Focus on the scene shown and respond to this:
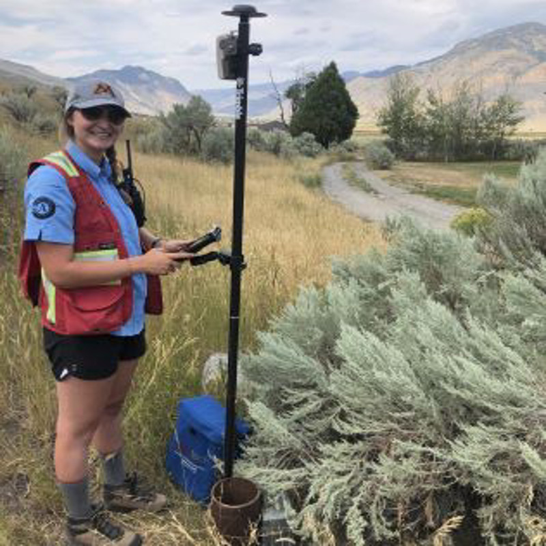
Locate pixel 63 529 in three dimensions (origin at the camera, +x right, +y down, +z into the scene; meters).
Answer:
(-0.97, 1.18, 2.85)

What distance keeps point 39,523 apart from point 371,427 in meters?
1.64

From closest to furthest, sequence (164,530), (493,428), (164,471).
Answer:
(493,428)
(164,530)
(164,471)

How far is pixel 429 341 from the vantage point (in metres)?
2.56

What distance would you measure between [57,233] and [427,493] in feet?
5.56

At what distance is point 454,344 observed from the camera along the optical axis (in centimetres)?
259

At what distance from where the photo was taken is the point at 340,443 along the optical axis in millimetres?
2541

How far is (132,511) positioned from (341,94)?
152 feet

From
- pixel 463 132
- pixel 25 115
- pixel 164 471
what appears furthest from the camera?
pixel 463 132

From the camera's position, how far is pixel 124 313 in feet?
8.18

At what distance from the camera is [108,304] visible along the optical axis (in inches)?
95.3

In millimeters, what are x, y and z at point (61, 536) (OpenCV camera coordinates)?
(-957, 1192, 2809)

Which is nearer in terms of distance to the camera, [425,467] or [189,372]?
[425,467]

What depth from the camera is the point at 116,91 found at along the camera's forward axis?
8.42ft

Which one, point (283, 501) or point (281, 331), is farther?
point (281, 331)

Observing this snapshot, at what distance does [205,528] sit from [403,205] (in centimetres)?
1607

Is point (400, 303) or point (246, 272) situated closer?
point (400, 303)

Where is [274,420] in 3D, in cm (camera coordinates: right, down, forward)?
(1, 63, 267)

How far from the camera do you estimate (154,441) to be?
3314 mm

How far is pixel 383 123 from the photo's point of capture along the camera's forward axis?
46.5 metres

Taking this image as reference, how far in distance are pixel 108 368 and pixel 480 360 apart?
1517 mm

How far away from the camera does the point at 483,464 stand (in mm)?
2125

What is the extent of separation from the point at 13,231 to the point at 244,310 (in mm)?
3352
